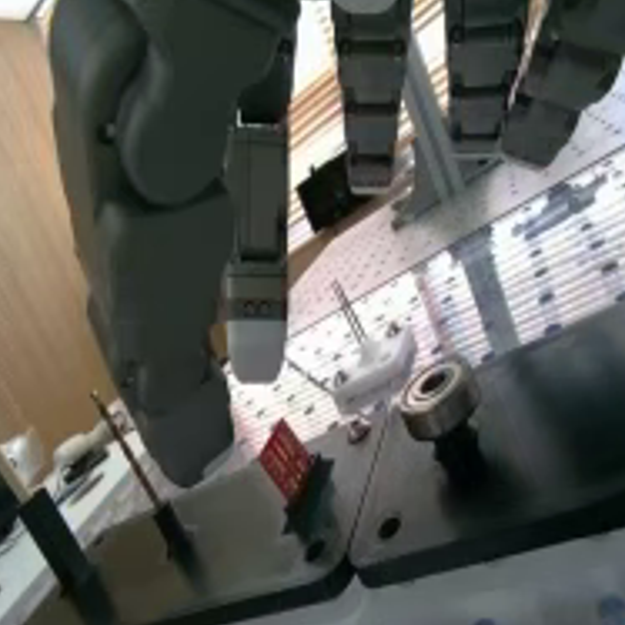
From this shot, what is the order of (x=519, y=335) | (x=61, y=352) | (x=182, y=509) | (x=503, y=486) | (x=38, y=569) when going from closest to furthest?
(x=503, y=486)
(x=519, y=335)
(x=182, y=509)
(x=38, y=569)
(x=61, y=352)

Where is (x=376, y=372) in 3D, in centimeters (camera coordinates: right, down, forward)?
(3.1, 2.2, 22.3)

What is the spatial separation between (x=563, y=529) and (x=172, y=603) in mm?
134

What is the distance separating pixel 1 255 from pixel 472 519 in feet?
10.48

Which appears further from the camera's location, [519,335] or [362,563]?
[519,335]

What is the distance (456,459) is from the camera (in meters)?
0.13

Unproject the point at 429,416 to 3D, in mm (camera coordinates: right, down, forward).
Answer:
(33, 22, 128)

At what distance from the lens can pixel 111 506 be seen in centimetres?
33.6

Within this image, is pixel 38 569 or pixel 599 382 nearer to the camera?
pixel 599 382

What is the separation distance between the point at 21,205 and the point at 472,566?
3419 millimetres

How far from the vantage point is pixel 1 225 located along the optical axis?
2.78 metres

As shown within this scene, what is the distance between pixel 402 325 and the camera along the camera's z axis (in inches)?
9.74

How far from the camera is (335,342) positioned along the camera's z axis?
12.71 inches

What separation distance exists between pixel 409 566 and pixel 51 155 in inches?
145.99

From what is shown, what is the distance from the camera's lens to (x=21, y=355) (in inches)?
103.17

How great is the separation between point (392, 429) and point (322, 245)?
8.780 ft

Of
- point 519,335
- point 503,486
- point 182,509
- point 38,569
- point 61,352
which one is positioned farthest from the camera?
point 61,352

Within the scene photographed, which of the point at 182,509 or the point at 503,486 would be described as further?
the point at 182,509

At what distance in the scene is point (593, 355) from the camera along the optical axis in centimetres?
13.2

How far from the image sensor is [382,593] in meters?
0.12

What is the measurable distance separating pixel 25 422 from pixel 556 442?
2912mm

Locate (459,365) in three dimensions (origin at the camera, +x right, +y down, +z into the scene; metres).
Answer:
(0.045, 0.012, 0.137)

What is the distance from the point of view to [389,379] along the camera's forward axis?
22.1 centimetres
